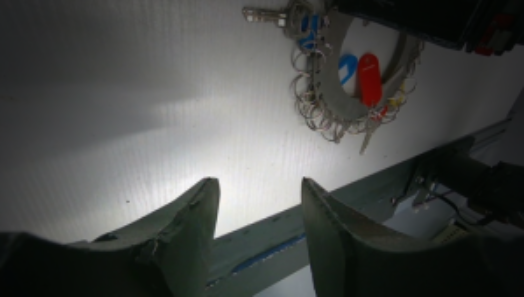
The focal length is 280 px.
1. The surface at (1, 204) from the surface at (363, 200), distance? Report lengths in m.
0.380 metres
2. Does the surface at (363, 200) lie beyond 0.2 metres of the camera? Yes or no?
yes
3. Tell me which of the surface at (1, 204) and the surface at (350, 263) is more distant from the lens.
the surface at (1, 204)
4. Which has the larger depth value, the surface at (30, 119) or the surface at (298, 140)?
the surface at (298, 140)
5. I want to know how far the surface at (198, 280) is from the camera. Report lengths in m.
0.106 metres
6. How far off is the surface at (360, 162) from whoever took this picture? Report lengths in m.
0.345 metres
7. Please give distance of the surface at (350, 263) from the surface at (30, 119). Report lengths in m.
0.158 metres
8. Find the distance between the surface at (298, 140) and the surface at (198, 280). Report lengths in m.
0.178 metres
